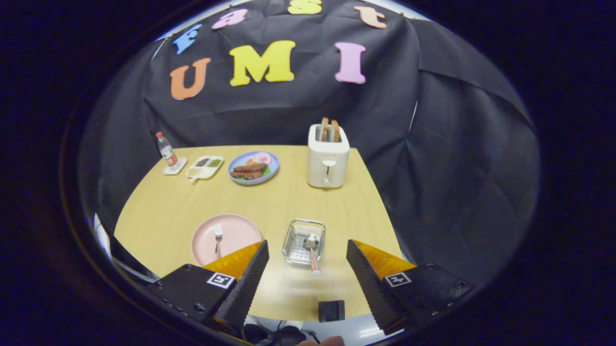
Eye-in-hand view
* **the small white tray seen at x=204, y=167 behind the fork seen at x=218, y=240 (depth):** 22.7 cm.
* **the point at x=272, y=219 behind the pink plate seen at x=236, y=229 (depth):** 5.7 cm.
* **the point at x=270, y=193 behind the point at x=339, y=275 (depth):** 20.9 cm.
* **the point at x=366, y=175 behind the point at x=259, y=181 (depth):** 9.9 cm.
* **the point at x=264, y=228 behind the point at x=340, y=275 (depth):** 10.1 cm.
